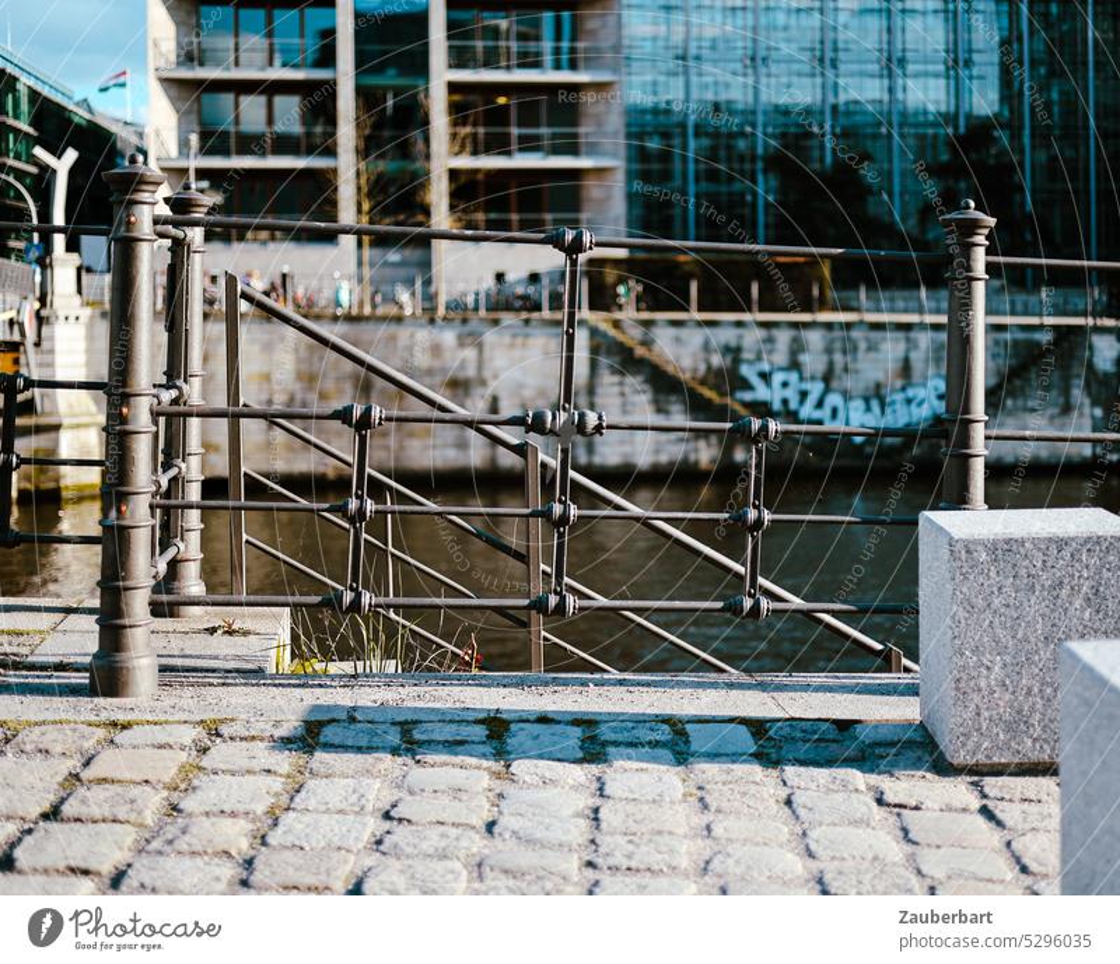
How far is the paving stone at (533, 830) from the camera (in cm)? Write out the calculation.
Edge pixels: (492, 829), (586, 835)
Real span ~ 20.0 cm
Apparent span = sqrt((586 - 492)**2 + (835 - 829)**2) = 94 px
Focal length ~ 1460 px
Depth = focal length * real span / apparent span = 1460 * 20.0 / 94 = 310.6 cm
